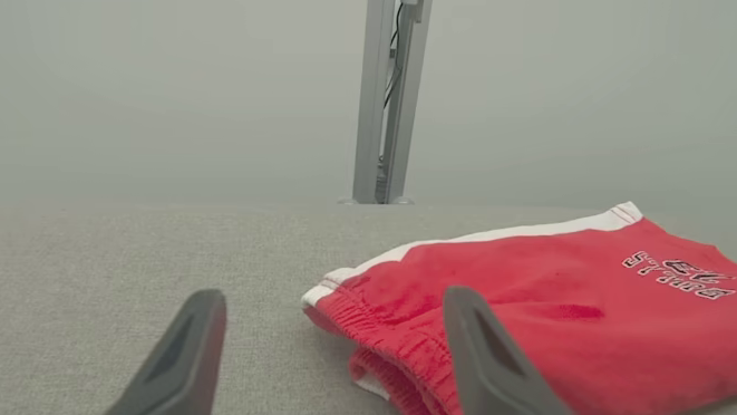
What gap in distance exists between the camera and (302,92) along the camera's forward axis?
2.263 ft

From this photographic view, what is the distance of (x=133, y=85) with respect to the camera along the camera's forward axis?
2.150 ft

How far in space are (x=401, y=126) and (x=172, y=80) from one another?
292mm

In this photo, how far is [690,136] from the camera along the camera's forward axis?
77.9 centimetres

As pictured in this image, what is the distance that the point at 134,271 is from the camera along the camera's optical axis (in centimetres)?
32.5

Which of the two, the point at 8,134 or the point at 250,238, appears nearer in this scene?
the point at 250,238

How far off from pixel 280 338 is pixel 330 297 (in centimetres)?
4.1

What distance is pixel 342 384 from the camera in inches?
9.75

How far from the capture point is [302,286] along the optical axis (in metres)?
0.322

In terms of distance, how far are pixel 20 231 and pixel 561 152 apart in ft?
2.151

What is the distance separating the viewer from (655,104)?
755mm

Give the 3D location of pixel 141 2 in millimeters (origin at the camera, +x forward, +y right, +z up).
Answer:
(619, -254, 227)

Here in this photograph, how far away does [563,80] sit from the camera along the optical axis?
0.730 metres

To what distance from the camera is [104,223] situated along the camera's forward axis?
38.2 cm

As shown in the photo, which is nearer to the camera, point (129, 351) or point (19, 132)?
point (129, 351)

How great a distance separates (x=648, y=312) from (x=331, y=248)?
0.194 metres

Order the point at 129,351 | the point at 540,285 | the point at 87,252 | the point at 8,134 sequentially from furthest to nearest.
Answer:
the point at 8,134 > the point at 87,252 > the point at 540,285 > the point at 129,351

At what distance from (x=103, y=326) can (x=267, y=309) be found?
0.085 meters

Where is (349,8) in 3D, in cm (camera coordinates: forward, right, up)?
(65.6, -2.3, 22.8)

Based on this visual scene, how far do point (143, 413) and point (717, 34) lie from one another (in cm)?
83.8

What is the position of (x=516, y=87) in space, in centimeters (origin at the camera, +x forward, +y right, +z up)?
(72.8, 18.8, 15.2)

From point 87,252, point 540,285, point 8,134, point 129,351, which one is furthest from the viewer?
point 8,134

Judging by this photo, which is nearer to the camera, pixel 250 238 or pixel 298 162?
pixel 250 238
